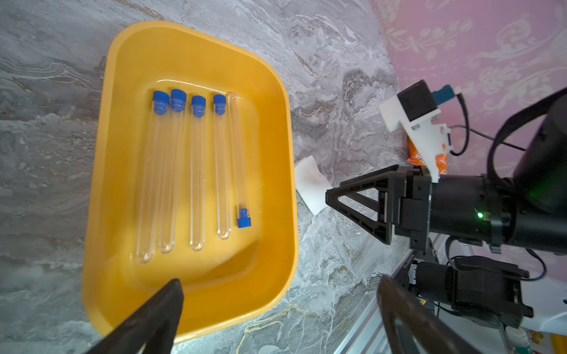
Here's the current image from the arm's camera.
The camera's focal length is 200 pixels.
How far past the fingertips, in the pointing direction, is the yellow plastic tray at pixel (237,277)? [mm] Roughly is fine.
88 mm
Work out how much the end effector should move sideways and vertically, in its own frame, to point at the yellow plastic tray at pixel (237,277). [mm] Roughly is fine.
49 mm left, 110 mm down
